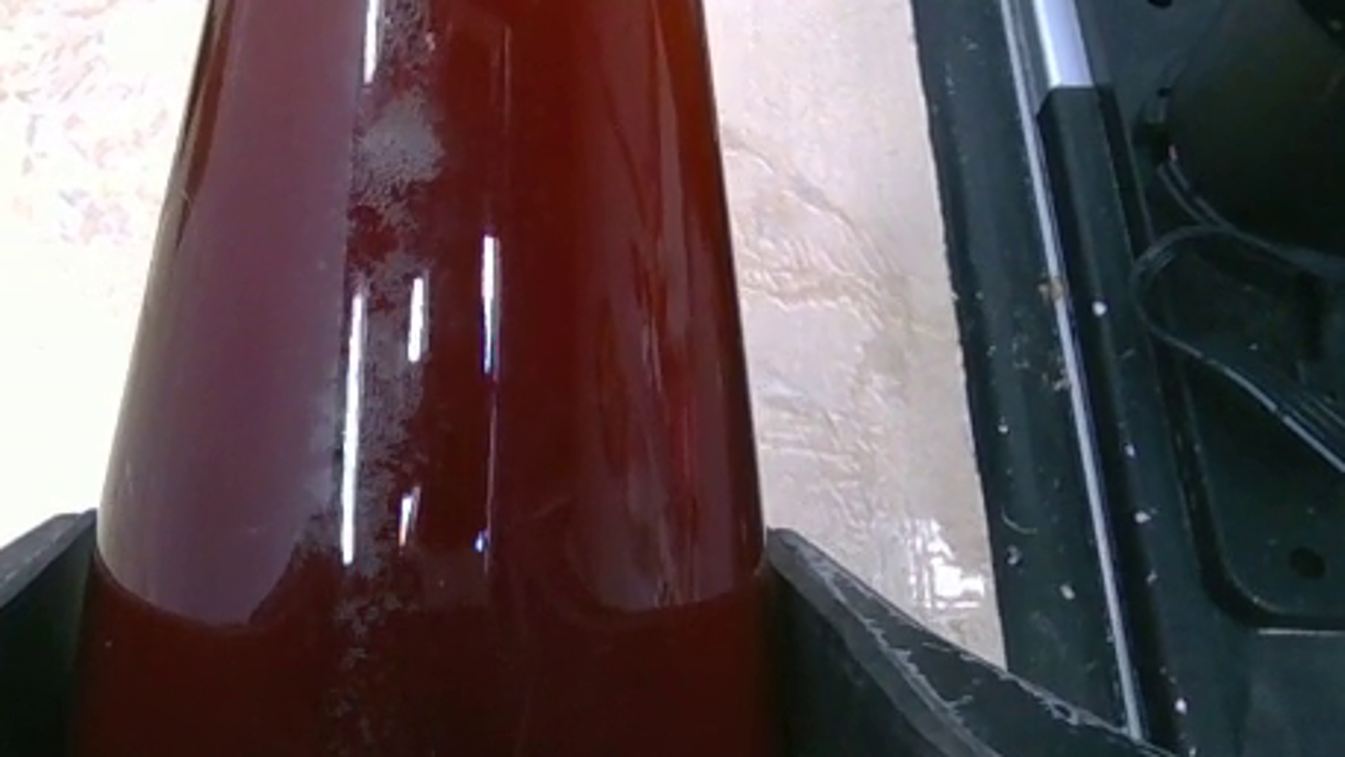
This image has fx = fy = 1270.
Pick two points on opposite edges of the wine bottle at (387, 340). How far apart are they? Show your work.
True size ≈ 5.4 cm
Opposite edges: (136, 340), (738, 340)
Size in pixels = 738 − 136 = 602 px
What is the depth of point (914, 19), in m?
0.32
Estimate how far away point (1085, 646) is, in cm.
24.4
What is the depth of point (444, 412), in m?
0.10
